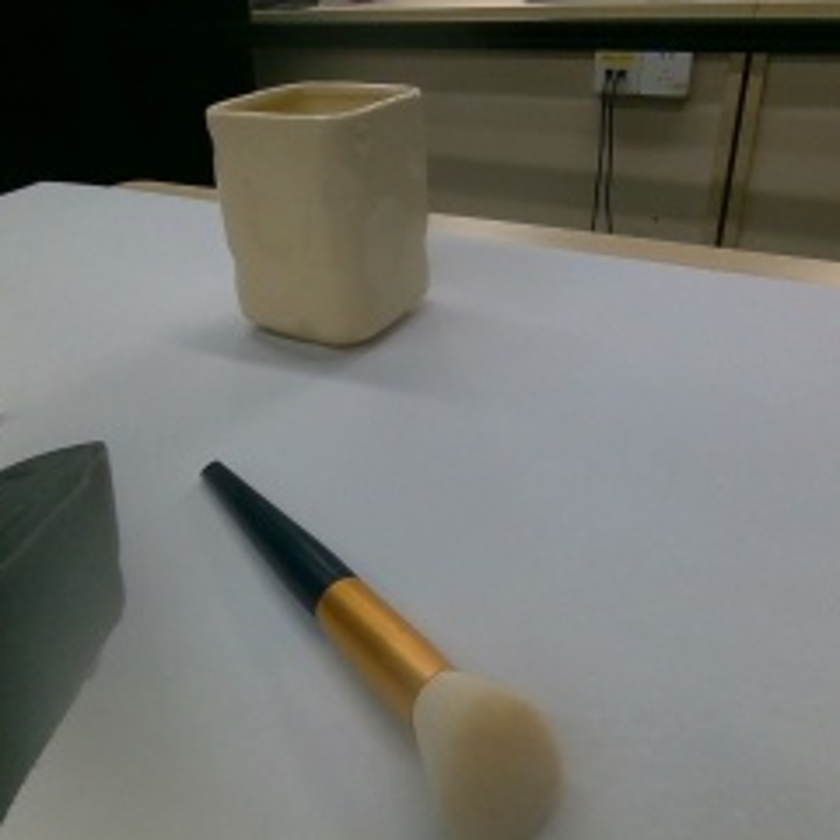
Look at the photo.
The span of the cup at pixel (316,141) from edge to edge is 10 centimeters.
